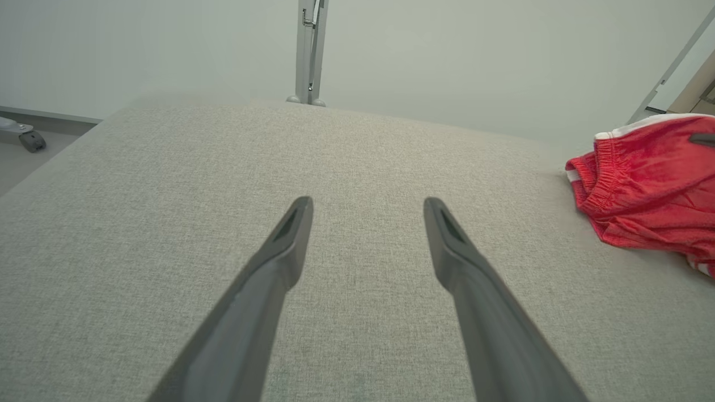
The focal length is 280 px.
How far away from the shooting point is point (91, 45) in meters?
0.615

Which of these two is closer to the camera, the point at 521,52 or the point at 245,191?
the point at 245,191

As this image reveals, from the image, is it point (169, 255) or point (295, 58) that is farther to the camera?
point (295, 58)

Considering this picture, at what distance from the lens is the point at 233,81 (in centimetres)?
68.3

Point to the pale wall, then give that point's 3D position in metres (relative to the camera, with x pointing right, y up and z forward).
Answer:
(138, 46), at (-0.523, 0.367, 0.625)

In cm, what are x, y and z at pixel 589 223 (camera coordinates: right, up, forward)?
(26.1, -2.5, 30.1)

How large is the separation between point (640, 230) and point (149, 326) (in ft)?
1.404

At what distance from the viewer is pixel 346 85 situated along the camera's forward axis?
0.713m

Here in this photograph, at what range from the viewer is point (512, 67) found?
685 mm

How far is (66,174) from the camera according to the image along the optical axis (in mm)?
249

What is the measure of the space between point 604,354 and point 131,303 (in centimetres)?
34.0

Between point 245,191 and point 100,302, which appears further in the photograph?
point 245,191

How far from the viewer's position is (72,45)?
612mm

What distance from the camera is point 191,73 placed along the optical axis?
67.0 cm

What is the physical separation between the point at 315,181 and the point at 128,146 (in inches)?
8.17

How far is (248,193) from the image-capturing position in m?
0.251

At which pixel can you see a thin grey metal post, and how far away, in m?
(309, 49), 0.645 m

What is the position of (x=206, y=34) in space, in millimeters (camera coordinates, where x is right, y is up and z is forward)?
(-349, 384, 614)

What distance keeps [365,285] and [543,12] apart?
773mm
